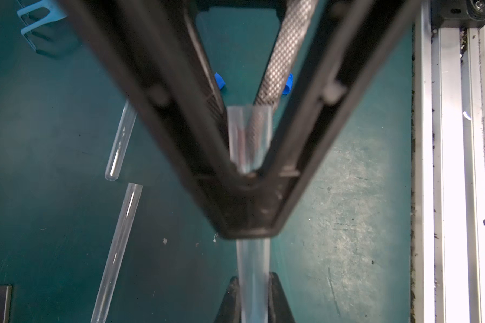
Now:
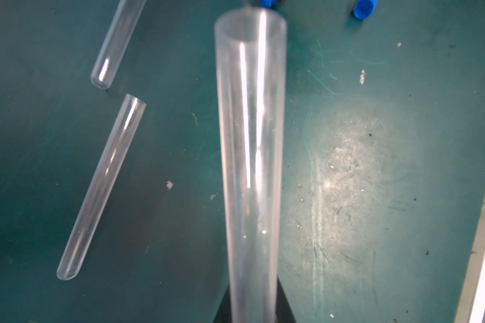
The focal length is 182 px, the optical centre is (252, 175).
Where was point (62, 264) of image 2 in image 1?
[94, 315]
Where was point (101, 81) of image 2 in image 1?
[111, 175]
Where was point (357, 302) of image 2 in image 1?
[323, 313]
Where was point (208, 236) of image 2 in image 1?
[197, 277]
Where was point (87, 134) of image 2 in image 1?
[105, 214]
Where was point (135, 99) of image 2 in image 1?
[135, 185]
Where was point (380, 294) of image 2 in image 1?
[341, 304]
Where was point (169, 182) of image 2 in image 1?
[164, 239]
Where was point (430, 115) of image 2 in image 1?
[351, 151]
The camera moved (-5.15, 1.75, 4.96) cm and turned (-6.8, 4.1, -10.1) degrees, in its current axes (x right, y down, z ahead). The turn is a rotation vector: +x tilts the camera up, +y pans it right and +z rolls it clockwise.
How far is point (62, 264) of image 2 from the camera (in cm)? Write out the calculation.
In image 1: (94, 315)
Lens distortion: small, but non-square pixels can throw off triangulation
Depth by eye ≈ 15.0 cm
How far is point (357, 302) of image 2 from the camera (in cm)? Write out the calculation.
In image 1: (323, 313)
Lens distortion: small, but non-square pixels can throw off triangulation
Depth by eye ≈ 15.0 cm
